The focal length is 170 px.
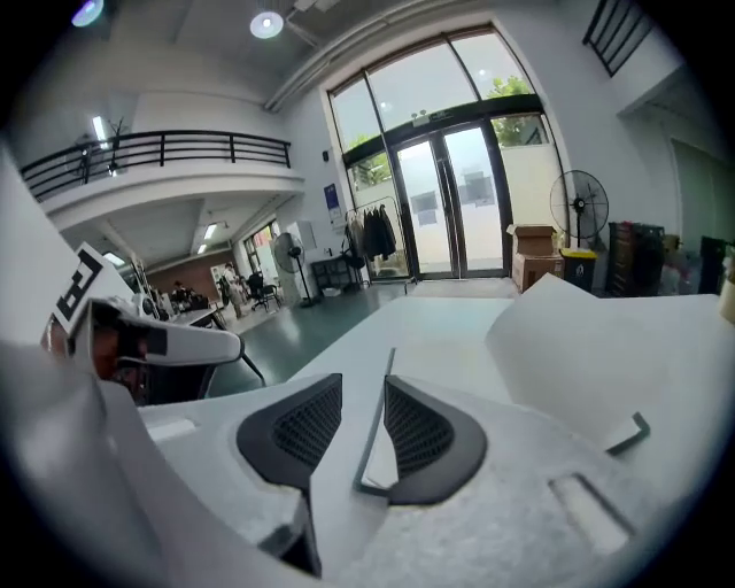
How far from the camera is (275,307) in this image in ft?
13.462

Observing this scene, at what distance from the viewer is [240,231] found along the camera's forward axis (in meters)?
4.989

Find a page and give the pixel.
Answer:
(574,343)

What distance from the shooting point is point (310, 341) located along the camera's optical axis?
2.007 m

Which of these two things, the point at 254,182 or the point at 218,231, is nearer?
the point at 254,182

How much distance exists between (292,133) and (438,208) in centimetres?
359.7

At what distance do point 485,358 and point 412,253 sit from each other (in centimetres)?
286.8

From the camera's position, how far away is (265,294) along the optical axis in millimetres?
4662

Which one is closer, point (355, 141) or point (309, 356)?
point (309, 356)

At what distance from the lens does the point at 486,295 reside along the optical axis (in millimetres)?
1856

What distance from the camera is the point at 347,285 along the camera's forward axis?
3.434 meters

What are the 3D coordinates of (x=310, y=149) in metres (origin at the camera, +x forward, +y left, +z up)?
(2.903, 1.068, 2.847)

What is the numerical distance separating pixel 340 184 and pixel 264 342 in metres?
2.926

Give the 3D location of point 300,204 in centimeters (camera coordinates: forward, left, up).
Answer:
(357.1, 141.4, 190.6)

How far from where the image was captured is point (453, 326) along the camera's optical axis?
1.040ft

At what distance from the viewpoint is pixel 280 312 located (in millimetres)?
3372

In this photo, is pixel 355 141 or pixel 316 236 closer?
pixel 355 141

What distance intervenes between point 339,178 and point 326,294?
222.5 centimetres
